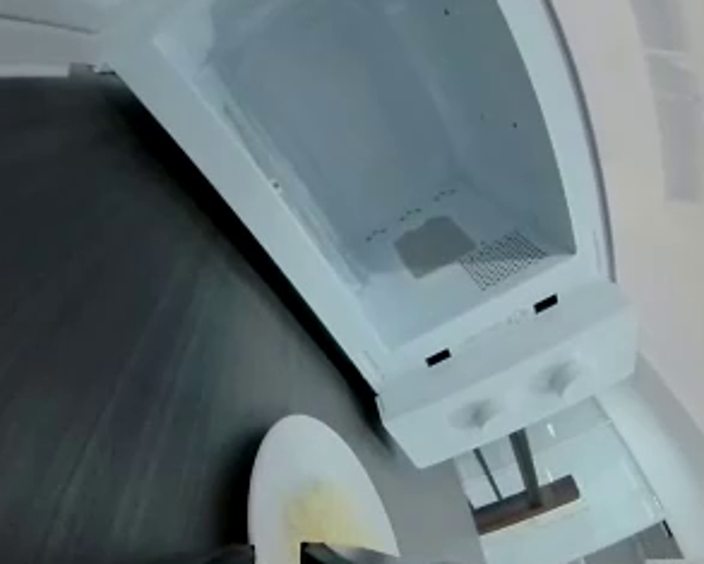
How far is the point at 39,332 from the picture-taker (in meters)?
0.08

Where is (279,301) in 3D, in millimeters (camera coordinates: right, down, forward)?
(-58, 15, 291)

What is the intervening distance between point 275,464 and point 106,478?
8.2cm

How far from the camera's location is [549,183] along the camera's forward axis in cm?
28.9

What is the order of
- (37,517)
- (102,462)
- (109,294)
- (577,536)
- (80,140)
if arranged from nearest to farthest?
(37,517) < (102,462) < (109,294) < (80,140) < (577,536)

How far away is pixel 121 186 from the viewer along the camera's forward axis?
16.8cm

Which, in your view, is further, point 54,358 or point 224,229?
point 224,229

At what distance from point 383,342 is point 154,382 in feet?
0.76

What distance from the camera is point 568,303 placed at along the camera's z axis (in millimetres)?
311

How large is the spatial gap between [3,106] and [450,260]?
1.202 ft

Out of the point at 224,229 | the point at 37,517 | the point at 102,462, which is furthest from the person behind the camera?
the point at 224,229

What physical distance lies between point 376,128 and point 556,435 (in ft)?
15.35

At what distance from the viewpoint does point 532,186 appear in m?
0.33

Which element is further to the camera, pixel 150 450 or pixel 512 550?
pixel 512 550

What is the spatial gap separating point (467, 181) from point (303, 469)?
1.403 feet

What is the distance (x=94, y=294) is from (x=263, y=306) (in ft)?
0.47

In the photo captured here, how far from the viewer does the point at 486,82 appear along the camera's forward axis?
0.33 metres

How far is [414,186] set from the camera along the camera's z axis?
0.51 meters

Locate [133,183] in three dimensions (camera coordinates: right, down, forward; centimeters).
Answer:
(-11.7, -5.9, 18.0)

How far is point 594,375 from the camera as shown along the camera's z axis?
12.38 inches

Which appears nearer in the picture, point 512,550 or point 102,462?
point 102,462

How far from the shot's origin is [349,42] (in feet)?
1.36

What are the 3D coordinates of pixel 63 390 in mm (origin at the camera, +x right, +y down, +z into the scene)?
(-83, 28, 81)
